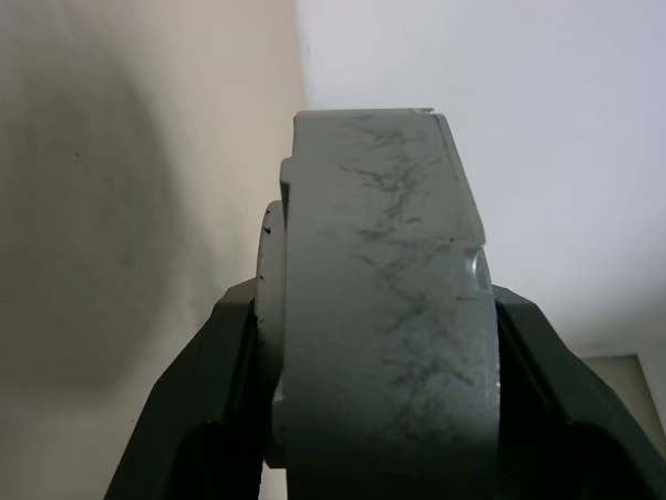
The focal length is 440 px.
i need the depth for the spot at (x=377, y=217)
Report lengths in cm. ~7 cm.
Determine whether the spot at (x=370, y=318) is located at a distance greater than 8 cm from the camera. No.
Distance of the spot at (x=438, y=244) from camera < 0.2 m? Yes.
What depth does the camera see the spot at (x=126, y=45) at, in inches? ~6 in.
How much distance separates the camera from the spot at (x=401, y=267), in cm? ~6 cm.
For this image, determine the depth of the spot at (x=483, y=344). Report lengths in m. ~0.06 m.
